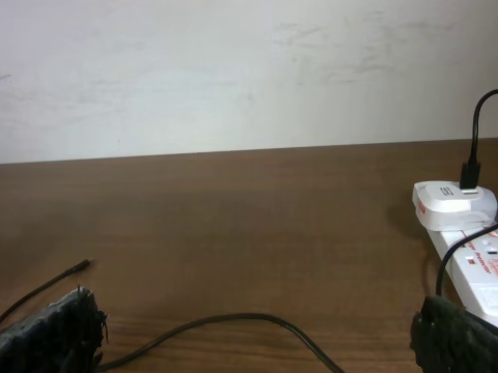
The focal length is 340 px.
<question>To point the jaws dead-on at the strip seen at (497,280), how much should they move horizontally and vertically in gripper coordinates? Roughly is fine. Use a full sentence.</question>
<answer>The sideways and vertical offset from the gripper's axis to the strip seen at (497,280) is 20 cm right and 12 cm down.</answer>
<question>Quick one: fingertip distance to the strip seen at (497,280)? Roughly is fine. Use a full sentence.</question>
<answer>The straight-line distance between the gripper tips and the strip seen at (497,280) is 27 cm.</answer>
